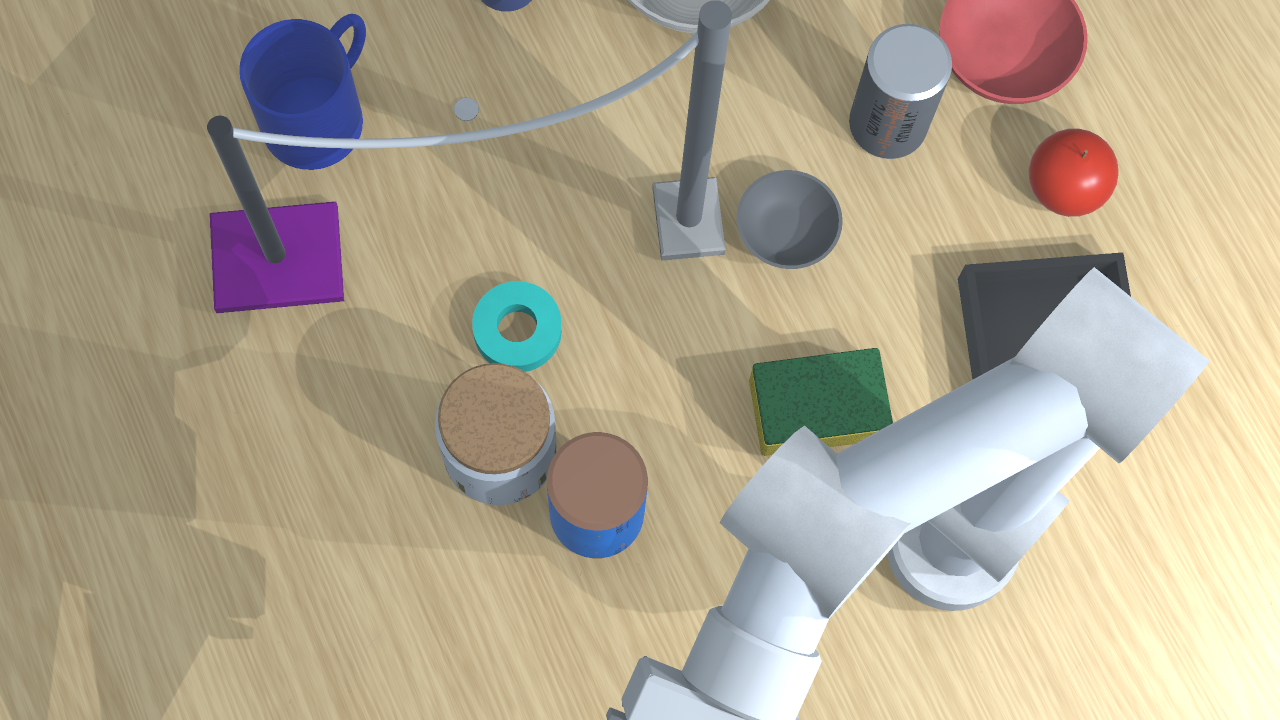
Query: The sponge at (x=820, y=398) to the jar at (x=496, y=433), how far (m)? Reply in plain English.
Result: The segment joining the sponge at (x=820, y=398) and the jar at (x=496, y=433) has a length of 0.26 m.
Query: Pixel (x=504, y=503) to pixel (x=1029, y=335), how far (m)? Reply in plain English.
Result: The segment joining pixel (x=504, y=503) and pixel (x=1029, y=335) has a length of 0.44 m.
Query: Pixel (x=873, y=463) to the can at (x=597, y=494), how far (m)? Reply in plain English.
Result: The segment joining pixel (x=873, y=463) and the can at (x=597, y=494) has a length of 0.36 m.
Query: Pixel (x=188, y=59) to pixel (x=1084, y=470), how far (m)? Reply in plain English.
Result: The segment joining pixel (x=188, y=59) and pixel (x=1084, y=470) has a length of 0.81 m.
